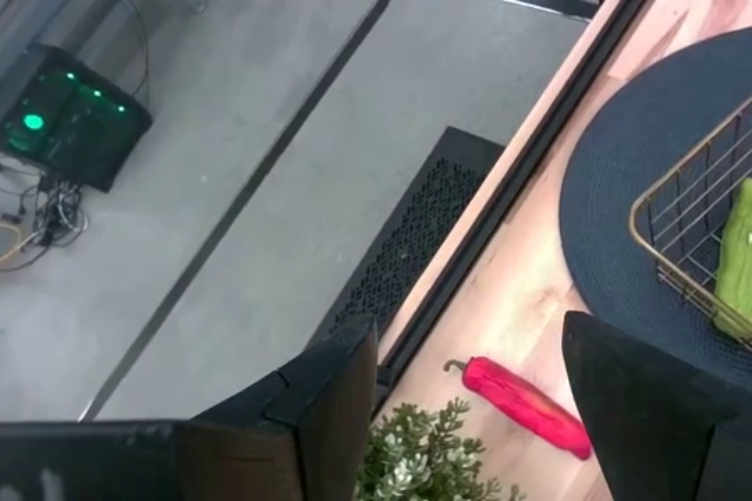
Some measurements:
Looking at the image, does the red pepper near <511, 394> sit to the right of the end effector? (Y/N)
Y
For alignment with the leafy plant near <421, 465>, how should the TCP move sideways and vertically in the tool frame? Reply in plain English.
The offset is 1 in to the left and 6 in down.
What is the depth gap between the gripper fingertips and the leafy plant near <421, 465>, along the approach direction only? Reply in plain English.
Estimated 5 in.
In the wrist camera, up or down from the end effector centerline, how far is the red pepper near <511, 394>? Reply in plain English.
Nudge it 7 in down.
